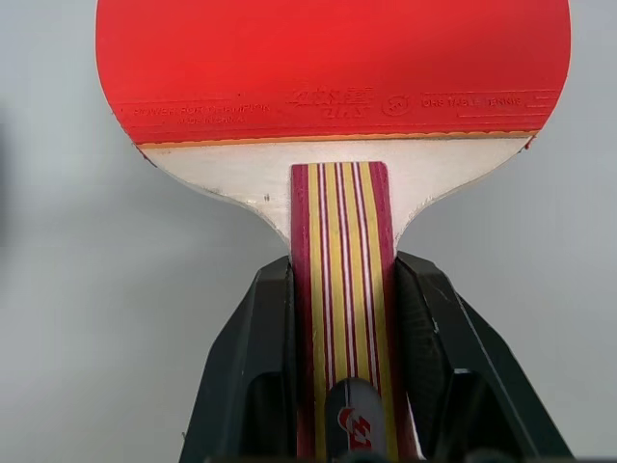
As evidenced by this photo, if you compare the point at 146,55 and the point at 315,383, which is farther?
the point at 146,55

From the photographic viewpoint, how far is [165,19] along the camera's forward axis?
4.20 inches

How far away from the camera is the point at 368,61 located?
0.106m

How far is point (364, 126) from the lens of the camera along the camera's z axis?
10.4 centimetres

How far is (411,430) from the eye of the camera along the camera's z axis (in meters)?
0.075

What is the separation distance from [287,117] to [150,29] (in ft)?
0.152

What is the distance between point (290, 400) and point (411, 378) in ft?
0.083

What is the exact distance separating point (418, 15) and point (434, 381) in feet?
0.317

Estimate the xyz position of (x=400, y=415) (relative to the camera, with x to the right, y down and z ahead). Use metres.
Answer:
(0.019, 0.037, 0.076)

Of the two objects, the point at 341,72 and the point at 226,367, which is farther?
the point at 341,72

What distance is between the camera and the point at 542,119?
105mm

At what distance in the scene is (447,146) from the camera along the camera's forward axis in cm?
10.3

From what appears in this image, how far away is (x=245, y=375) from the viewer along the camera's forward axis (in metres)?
0.060

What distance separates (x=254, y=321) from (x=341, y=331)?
21mm

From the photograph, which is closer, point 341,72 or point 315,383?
point 315,383

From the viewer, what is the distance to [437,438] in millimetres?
65

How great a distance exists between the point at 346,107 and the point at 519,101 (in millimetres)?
48

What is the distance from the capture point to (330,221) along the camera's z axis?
0.293 feet

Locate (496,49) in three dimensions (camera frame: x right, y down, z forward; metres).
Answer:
(0.055, -0.051, 0.107)

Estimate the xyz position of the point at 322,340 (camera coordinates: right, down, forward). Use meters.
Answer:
(0.004, 0.022, 0.078)

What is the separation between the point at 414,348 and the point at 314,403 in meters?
0.023
